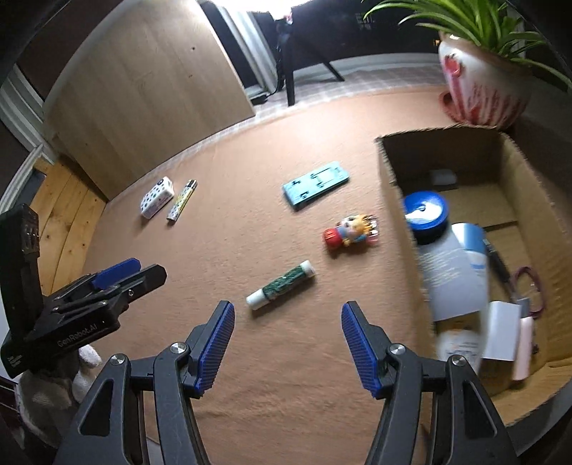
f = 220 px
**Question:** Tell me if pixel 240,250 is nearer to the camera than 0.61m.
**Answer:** yes

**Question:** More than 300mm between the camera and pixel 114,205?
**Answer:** yes

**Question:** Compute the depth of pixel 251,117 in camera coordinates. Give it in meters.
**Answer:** 0.41m, roughly.

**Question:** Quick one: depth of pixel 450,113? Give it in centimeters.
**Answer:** Estimated at 23cm.

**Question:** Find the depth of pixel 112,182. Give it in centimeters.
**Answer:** The depth is 50cm.

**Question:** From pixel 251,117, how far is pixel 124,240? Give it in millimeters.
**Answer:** Close to 387mm.

